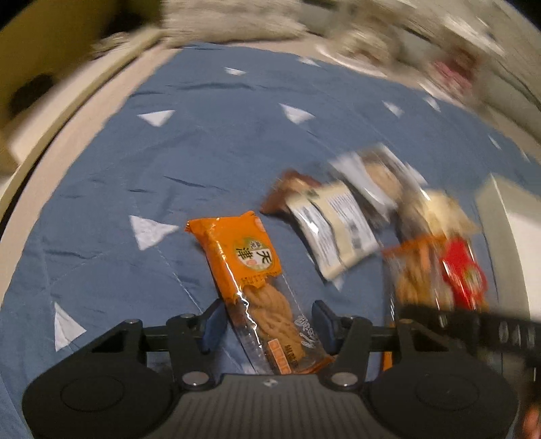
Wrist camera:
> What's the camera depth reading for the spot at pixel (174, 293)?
17.2 centimetres
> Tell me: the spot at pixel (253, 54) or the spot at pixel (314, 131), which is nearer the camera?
The spot at pixel (314, 131)
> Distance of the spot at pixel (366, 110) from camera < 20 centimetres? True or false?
False
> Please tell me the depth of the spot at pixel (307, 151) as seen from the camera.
26.5 centimetres
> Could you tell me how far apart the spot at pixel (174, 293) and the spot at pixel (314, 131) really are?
24.3 centimetres
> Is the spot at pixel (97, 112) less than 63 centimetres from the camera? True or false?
True
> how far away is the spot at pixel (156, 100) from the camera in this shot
27.3 centimetres
